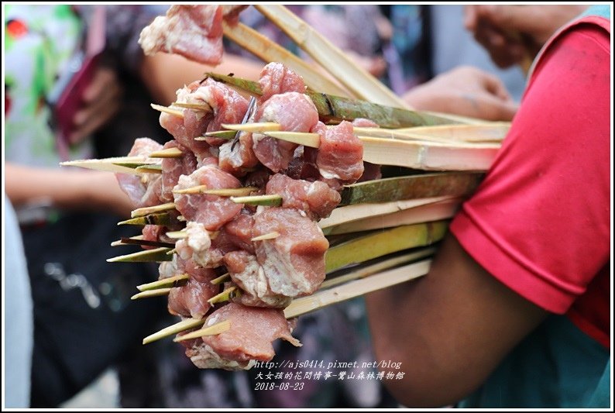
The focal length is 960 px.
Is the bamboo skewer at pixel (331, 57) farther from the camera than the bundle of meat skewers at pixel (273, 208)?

Yes

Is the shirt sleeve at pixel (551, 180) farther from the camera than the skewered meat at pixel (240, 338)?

Yes

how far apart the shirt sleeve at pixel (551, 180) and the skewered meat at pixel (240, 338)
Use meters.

Estimated: 0.303 m.

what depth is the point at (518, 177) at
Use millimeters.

About 825 mm from the camera.

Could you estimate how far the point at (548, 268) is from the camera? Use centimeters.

Estimated at 81.9 cm.

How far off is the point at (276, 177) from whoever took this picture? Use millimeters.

Roughly 687 mm.

